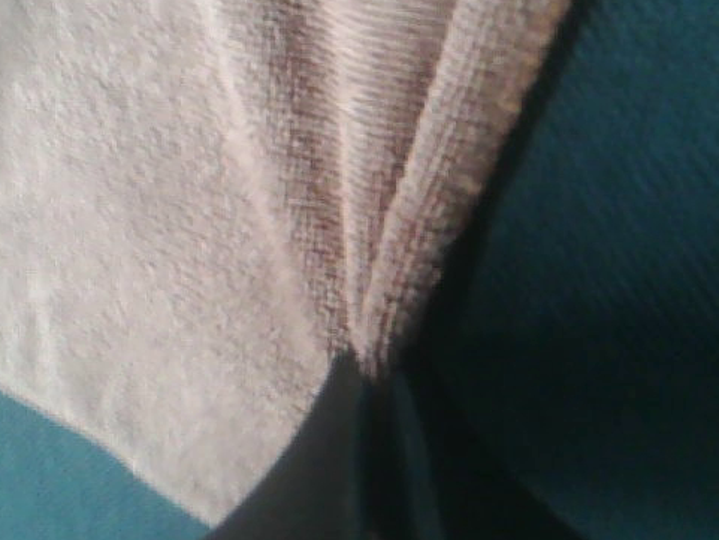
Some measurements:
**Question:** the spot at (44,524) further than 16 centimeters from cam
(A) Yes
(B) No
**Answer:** A

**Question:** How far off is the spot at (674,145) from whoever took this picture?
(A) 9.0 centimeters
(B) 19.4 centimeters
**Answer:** A

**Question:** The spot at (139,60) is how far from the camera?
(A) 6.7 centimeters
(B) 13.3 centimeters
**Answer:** B

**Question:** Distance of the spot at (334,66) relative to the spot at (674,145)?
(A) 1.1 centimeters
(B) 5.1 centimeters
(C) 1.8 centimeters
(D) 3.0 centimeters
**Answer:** B

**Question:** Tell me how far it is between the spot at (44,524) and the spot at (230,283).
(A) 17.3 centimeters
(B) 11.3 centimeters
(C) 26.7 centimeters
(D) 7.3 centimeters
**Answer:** B

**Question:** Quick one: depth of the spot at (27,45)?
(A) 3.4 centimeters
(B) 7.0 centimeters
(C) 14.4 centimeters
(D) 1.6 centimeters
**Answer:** C

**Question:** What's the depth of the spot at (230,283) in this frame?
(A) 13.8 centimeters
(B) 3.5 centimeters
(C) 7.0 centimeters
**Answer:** A

